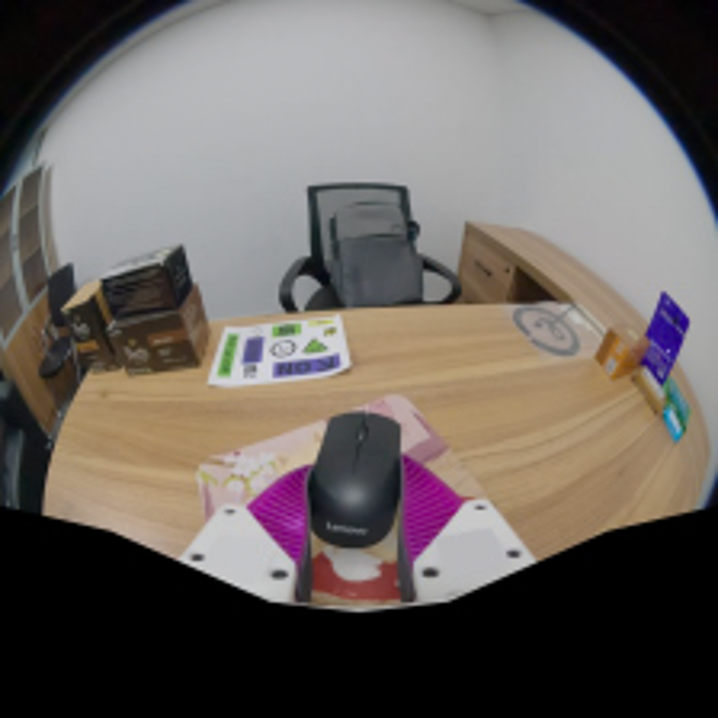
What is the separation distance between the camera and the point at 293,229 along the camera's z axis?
4.462 ft

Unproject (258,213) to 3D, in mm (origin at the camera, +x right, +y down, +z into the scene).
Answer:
(-533, -760, 1268)

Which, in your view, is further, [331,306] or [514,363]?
[331,306]

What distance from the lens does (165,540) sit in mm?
176

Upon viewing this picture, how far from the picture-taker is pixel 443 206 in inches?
53.79

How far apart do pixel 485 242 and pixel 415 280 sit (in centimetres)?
38.0

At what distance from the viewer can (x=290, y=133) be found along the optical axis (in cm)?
101.0

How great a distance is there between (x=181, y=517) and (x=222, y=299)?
158.2 cm

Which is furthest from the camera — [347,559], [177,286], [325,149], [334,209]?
[325,149]

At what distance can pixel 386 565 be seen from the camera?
0.19 metres

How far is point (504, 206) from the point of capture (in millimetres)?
1363

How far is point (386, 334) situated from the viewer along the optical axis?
429 mm

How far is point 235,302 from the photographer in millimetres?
1577

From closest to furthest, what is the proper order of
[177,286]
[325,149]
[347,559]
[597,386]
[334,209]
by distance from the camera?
[347,559] < [177,286] < [597,386] < [334,209] < [325,149]

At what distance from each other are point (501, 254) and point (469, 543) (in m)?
1.08

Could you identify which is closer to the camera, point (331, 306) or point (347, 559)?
point (347, 559)

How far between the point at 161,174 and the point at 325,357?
5.081 feet

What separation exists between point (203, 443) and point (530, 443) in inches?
15.00

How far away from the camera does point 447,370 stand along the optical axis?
373mm

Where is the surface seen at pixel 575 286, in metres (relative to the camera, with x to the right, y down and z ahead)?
(0.687, -0.225, 0.670)

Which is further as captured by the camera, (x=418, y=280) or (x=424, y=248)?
(x=424, y=248)

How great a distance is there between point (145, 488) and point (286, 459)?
6.99 inches

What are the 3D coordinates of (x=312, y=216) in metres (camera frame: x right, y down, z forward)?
(-0.182, -0.549, 0.984)
